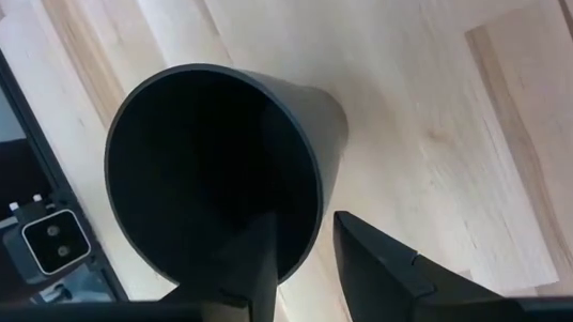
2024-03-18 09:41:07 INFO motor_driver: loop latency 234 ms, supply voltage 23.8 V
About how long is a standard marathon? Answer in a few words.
About 42.2 kilometres
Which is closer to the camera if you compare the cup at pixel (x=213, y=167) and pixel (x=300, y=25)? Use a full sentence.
Between the cup at pixel (x=213, y=167) and pixel (x=300, y=25), the one closer to the camera is the cup at pixel (x=213, y=167).
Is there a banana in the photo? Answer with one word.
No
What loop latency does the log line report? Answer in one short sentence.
The log line reports a loop latency of 234 ms.
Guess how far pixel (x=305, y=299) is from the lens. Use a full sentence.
From where the picture was taken, pixel (x=305, y=299) is about 270 millimeters away.
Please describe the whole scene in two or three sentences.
A dark grey, round, open-topped container sits on a light wooden surface, with the black gripper fingers reaching in from the bottom of the view. At the left edge there is some black equipment with a small square part that has a pale outline.
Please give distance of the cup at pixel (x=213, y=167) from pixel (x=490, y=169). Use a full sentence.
The distance separating the cup at pixel (x=213, y=167) and pixel (x=490, y=169) is roughly 164 millimeters.
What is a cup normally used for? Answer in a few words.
Holding drinks
